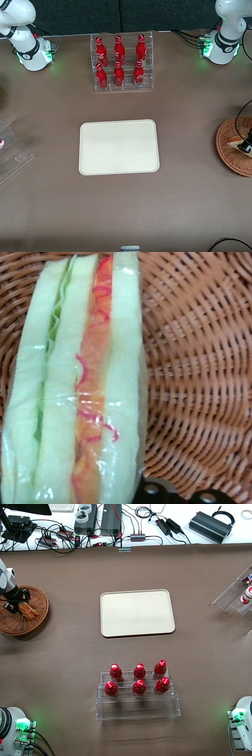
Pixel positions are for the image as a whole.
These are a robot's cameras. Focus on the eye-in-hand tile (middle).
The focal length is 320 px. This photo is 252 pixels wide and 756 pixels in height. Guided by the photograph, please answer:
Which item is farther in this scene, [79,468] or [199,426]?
[199,426]

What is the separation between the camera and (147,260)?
16.5 cm

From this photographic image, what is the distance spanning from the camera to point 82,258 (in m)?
0.14

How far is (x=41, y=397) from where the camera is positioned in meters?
0.11

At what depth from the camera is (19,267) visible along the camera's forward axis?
169 mm

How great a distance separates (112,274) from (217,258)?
0.213ft

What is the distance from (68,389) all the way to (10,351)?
0.09 metres

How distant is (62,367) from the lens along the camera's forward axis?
0.11 m

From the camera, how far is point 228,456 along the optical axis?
20.0 cm

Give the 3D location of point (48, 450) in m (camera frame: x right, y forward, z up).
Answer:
(-0.025, 0.100, -0.023)

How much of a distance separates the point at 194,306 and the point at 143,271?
33mm

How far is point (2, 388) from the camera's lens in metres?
0.19

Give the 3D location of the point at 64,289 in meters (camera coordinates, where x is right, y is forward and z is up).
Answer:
(-0.026, 0.129, 0.037)

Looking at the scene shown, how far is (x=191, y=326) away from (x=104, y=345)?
0.08 m

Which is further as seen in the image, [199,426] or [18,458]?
[199,426]

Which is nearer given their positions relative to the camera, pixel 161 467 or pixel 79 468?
pixel 79 468

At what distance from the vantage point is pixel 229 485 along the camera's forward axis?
0.658ft

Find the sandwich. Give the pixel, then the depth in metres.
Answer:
(77,404), 0.106 metres
